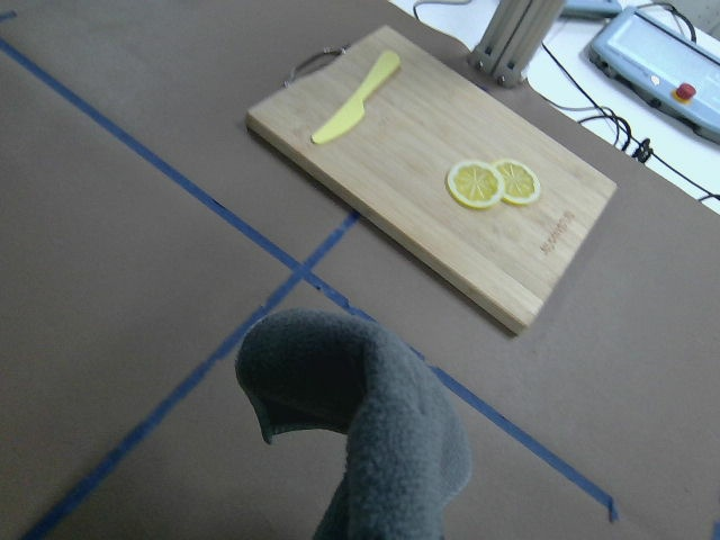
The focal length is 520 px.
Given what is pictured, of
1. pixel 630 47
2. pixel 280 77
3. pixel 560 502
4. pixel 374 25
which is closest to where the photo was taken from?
pixel 560 502

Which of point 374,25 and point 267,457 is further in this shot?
point 374,25

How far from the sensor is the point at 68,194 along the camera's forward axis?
0.42 metres

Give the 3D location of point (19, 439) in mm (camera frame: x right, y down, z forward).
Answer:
(-217, 109, 328)

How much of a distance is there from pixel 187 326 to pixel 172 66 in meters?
0.29

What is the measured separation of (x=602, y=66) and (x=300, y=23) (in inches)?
22.94

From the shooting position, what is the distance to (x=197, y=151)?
47.8 centimetres

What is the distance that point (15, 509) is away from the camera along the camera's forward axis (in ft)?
1.01

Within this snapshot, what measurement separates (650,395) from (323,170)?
356mm

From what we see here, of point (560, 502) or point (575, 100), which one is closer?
point (560, 502)

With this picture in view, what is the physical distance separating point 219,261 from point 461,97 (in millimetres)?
336

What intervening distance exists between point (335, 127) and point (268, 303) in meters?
0.20

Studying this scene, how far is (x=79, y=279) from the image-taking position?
39.1 centimetres

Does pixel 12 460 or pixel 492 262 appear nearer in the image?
pixel 12 460

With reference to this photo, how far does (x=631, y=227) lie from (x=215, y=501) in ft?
1.60

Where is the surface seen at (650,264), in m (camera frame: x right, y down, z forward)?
(0.301, -0.003, 0.541)

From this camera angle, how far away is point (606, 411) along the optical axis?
44.0 centimetres

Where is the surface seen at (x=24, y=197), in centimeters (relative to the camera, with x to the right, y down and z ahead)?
(-26.9, -5.7, 41.4)

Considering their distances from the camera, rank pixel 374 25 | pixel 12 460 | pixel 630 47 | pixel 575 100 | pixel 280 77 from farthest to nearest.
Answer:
pixel 630 47
pixel 575 100
pixel 374 25
pixel 280 77
pixel 12 460

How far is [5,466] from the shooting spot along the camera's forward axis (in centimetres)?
31.9

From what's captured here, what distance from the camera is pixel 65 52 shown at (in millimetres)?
502

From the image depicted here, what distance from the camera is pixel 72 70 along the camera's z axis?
0.49 m

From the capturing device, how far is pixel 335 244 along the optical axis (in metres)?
0.46
